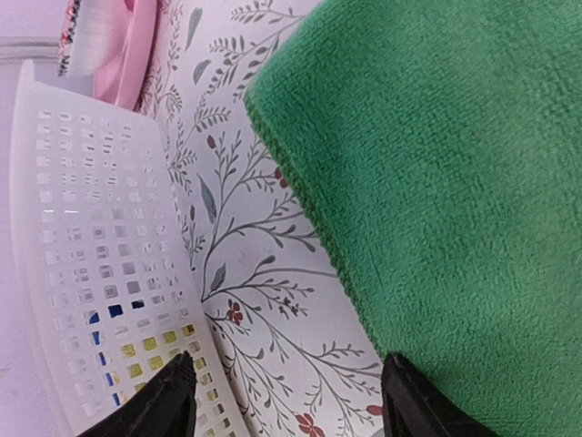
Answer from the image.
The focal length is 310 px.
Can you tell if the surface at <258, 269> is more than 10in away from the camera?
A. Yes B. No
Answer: B
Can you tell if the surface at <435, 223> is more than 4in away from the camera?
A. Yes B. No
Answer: B
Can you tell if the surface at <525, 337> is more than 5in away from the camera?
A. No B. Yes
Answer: A
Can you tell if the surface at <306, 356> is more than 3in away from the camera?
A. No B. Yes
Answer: B
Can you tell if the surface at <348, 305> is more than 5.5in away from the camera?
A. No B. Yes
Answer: A
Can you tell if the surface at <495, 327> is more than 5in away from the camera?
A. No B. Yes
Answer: A
